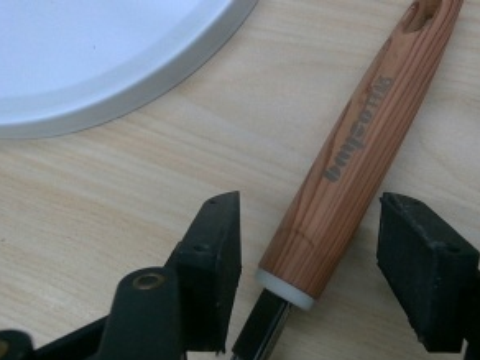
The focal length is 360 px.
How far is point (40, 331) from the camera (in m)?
0.126
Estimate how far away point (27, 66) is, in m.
0.139
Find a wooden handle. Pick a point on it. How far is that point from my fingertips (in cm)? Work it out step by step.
Where the fingertips would meet: pixel (308, 217), depth ≈ 11.2 cm
Wooden handle: pixel (349, 168), depth ≈ 10.4 cm
Ahead = object depth − fingertip depth = 10.4 − 11.2 = -0.8 cm
Right of the fingertips ≈ 1.1 cm
Down from the fingertips ≈ -1.5 cm
Distance = √(ahead² + right² + down²) = √((-0.8)² + 1.1² + (-1.5)²) = 2.0 cm
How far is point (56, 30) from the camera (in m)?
0.141
